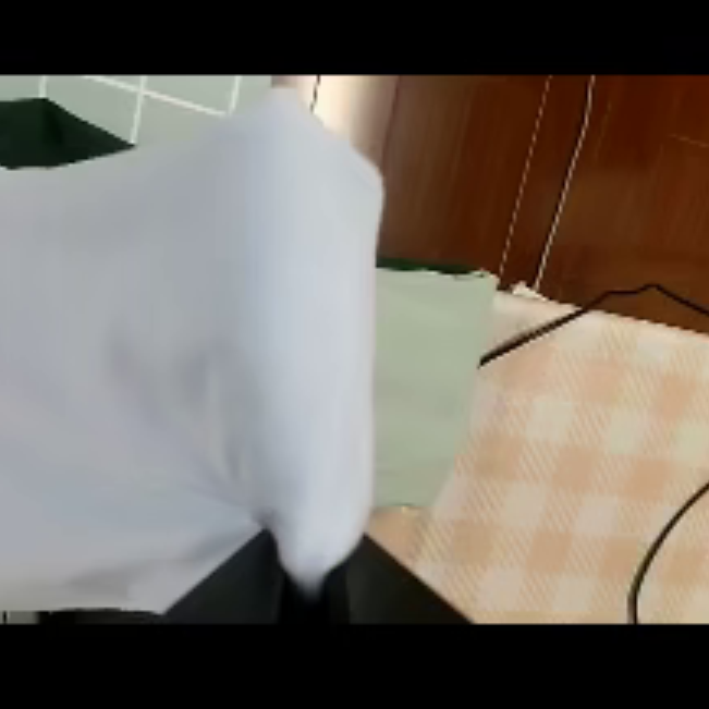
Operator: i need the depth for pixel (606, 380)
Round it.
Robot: 62cm.
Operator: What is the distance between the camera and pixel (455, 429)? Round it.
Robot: 57cm.
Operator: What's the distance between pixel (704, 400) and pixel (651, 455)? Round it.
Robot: 7cm.
